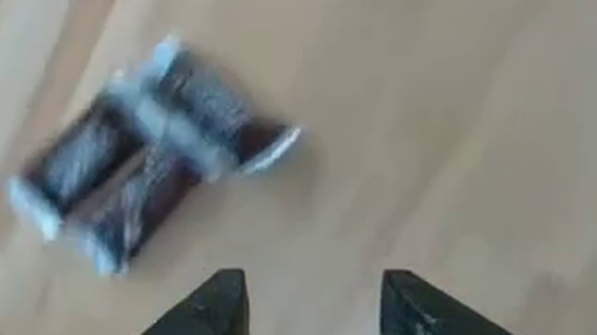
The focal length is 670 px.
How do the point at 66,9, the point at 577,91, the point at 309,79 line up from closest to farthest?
the point at 577,91 → the point at 309,79 → the point at 66,9

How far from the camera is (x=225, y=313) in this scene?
0.085 metres

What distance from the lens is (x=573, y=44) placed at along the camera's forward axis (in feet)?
0.828

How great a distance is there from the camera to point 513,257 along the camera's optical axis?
0.852 feet

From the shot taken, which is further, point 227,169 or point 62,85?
point 62,85

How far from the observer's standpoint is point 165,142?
11.24 inches

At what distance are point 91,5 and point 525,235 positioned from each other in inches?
8.36

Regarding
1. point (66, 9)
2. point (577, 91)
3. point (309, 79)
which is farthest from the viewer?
point (66, 9)

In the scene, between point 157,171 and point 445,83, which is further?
point 157,171

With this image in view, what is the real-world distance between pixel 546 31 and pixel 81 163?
0.199m

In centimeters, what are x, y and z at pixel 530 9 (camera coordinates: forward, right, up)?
(25.6, 8.6, 5.9)

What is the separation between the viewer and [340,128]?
0.275m

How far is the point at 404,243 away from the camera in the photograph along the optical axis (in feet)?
0.887

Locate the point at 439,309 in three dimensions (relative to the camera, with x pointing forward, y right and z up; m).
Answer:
(0.089, 0.019, -0.019)

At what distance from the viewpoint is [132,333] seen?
0.304m

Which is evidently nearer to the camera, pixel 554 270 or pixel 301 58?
pixel 554 270

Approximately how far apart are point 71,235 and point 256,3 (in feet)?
0.442

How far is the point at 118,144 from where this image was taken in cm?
29.0

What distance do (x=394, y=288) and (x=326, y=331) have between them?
186 millimetres

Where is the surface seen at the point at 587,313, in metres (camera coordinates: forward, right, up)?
(0.254, 0.108, -0.055)

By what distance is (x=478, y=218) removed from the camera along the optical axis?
0.862 feet

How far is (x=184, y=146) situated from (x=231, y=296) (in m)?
0.198

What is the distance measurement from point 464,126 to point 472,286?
63 mm
